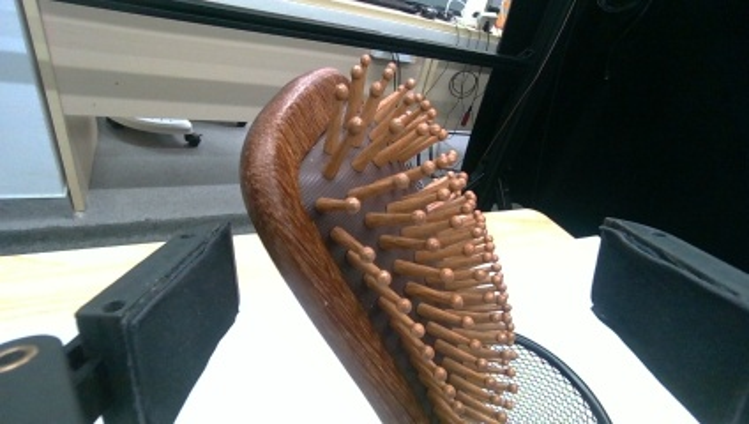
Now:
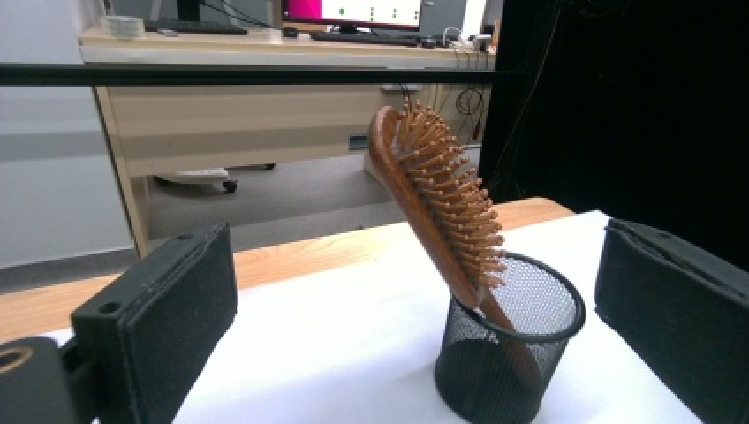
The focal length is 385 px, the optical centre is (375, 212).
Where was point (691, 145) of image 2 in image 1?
[688, 166]
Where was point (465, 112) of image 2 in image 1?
[457, 94]
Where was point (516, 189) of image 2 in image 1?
[499, 186]
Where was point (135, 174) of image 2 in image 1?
[71, 112]
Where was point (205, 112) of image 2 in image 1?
[163, 51]
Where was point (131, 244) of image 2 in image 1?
[63, 192]
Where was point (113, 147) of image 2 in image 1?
[44, 76]
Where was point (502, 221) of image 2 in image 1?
[487, 236]
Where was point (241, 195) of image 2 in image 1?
[204, 151]
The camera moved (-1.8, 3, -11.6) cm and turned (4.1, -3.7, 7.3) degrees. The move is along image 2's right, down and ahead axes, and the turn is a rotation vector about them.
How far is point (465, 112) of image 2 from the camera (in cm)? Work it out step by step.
Same point in image 1: (457, 94)
Lens distortion: small
With the camera's turn undone = (457, 94) rotated by (-4.1, 3.7, -7.3) degrees = (467, 111)
Shift in x = 467 - 465 = 2 px, too small to triangulate
Depth by eye: about 170.5 cm
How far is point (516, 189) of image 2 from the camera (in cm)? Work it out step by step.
Same point in image 1: (499, 186)
Lens distortion: small
With the camera's turn undone = (499, 186) rotated by (-4.1, 3.7, -7.3) degrees = (524, 196)
Shift in x = 524 - 516 = 8 px, too small to triangulate
Depth by eye: about 153.3 cm
